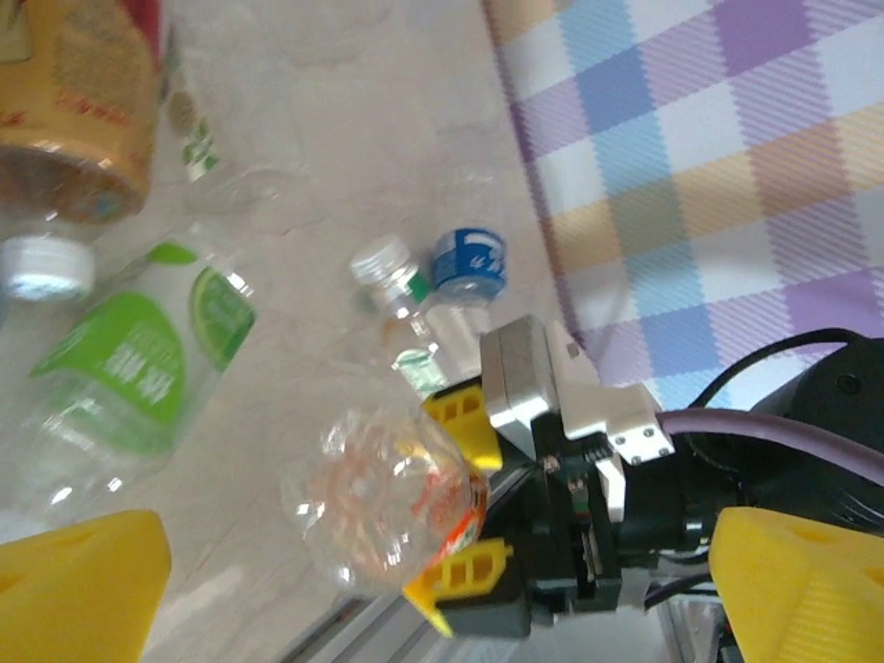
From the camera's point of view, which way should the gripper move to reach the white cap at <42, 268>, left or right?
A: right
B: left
B
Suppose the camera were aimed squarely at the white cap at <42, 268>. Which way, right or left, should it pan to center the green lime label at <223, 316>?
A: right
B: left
A
